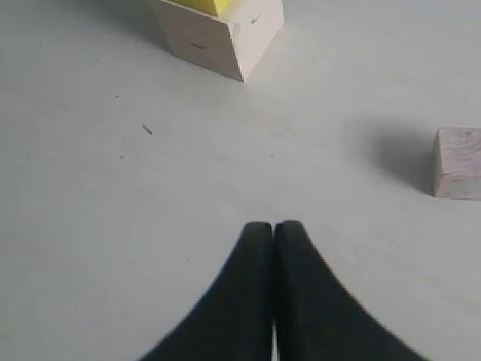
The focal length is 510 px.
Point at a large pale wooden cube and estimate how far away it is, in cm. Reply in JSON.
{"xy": [226, 43], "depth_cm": 42.1}
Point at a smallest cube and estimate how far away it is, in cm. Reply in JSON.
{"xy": [467, 159], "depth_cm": 35.2}
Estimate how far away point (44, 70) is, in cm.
50.4
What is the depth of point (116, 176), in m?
0.43
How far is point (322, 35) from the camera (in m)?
0.48
